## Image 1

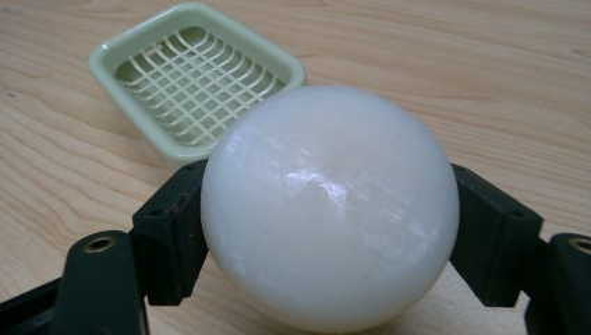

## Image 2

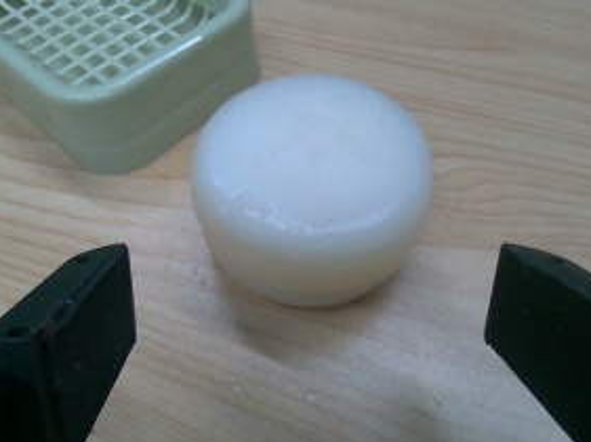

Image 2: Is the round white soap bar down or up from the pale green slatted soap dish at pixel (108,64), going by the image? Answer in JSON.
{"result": "down"}
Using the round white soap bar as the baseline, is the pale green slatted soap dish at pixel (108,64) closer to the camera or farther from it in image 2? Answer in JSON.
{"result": "farther"}
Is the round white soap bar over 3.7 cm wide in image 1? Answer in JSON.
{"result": true}
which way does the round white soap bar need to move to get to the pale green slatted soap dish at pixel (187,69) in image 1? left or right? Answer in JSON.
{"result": "left"}
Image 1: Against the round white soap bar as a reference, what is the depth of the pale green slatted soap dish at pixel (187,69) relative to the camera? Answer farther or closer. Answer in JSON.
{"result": "farther"}
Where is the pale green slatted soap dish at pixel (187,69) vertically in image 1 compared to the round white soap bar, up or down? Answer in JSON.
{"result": "up"}
